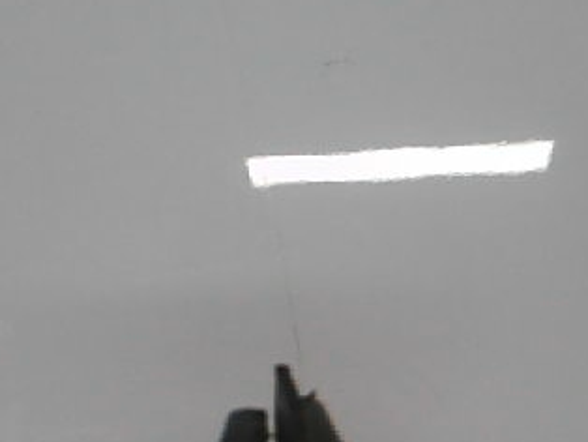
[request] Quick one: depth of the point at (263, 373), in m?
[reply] Roughly 0.319 metres.
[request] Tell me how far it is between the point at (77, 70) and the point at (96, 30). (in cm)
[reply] Roughly 1.5 centimetres.
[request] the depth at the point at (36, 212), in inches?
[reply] Roughly 12.7 inches.
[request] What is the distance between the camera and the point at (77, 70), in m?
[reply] Roughly 0.322 metres.
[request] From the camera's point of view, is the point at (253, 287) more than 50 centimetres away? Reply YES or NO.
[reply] NO.
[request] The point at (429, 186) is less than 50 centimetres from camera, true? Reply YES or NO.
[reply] YES.
